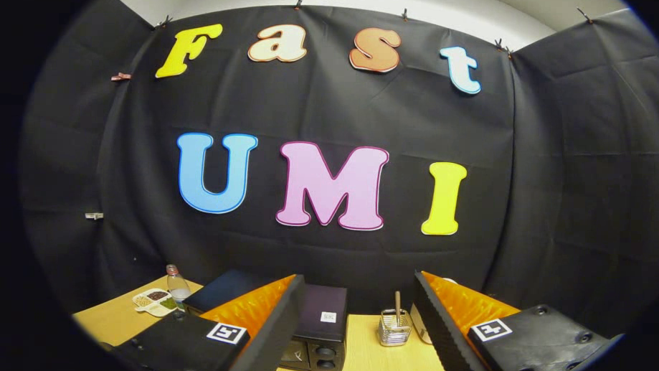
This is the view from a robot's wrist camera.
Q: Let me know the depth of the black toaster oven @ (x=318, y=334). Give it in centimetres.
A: 42.3 cm
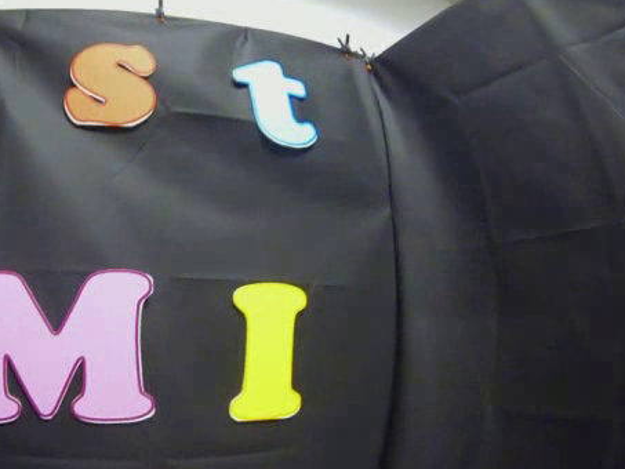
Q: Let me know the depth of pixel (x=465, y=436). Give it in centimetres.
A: 93.3 cm
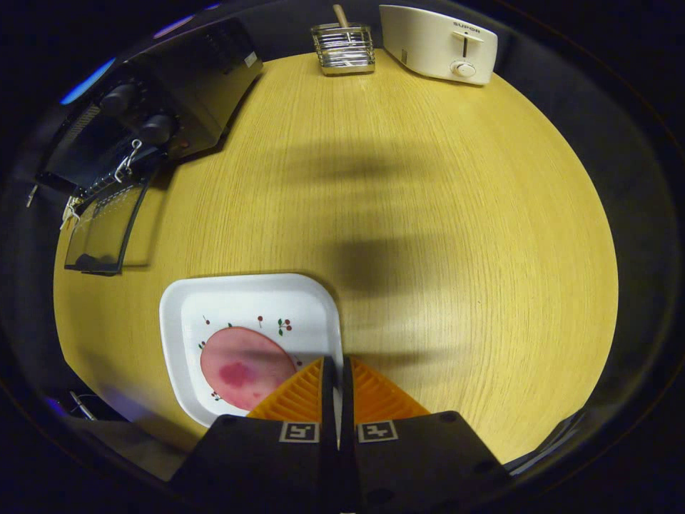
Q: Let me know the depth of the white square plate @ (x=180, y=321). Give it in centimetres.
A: 15.8 cm
